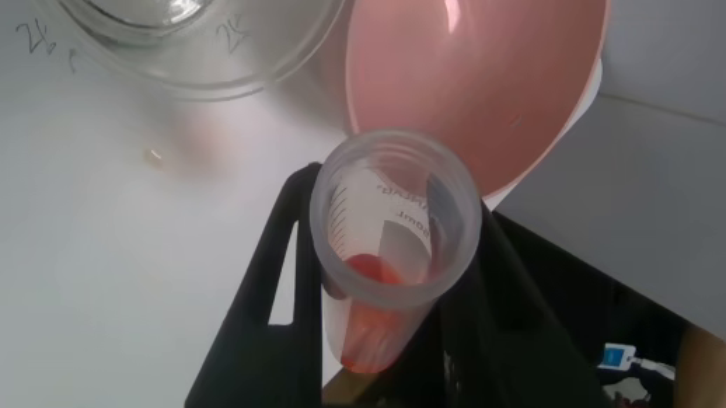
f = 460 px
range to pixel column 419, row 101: 0.27 m
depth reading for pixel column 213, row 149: 0.23 m
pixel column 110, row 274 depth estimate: 0.23 m
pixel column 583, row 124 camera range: 0.45 m
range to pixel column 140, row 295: 0.24 m
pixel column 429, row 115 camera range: 0.27 m
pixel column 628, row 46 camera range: 0.33 m
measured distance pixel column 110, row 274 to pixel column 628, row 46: 0.37 m
